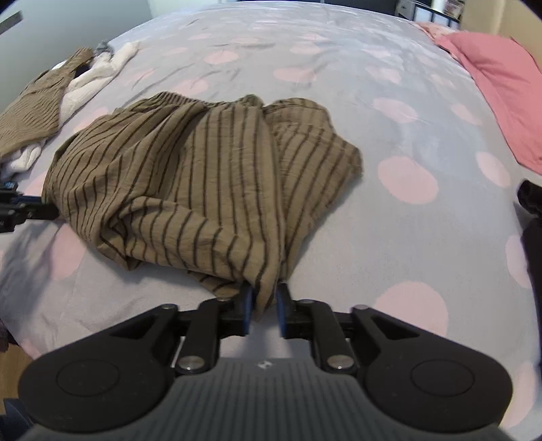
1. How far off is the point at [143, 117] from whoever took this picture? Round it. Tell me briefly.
The point at [143, 117] sits 21 centimetres from the camera.
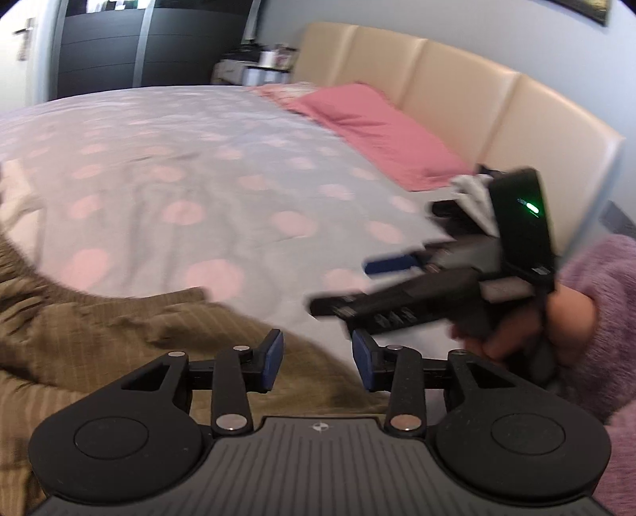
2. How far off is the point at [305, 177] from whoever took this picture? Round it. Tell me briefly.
The point at [305, 177] sits 62 centimetres from the camera.
